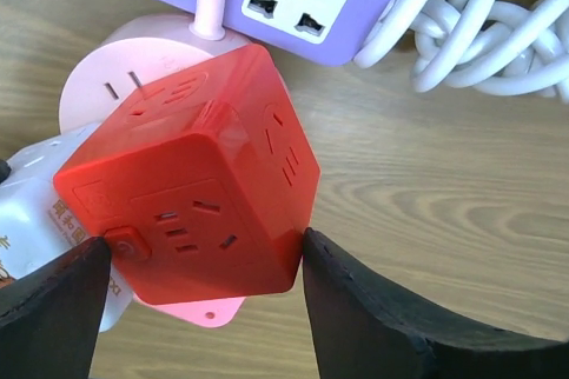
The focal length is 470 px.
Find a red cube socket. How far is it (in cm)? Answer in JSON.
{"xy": [196, 180], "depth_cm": 12.0}
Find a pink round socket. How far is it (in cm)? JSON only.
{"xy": [211, 314], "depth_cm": 27.4}
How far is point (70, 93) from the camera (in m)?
0.19
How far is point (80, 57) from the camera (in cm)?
22.1
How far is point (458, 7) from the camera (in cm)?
17.6
